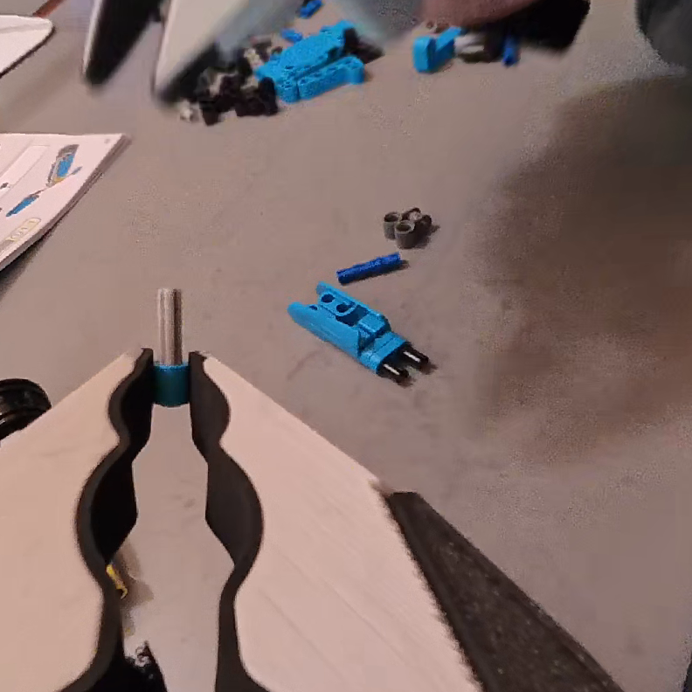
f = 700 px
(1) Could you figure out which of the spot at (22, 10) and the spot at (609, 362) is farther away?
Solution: the spot at (22, 10)
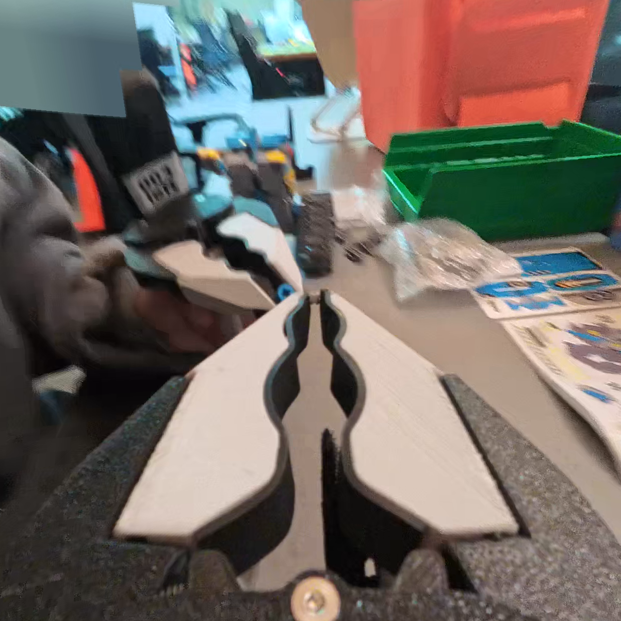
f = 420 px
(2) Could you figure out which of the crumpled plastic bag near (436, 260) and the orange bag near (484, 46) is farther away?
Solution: the orange bag
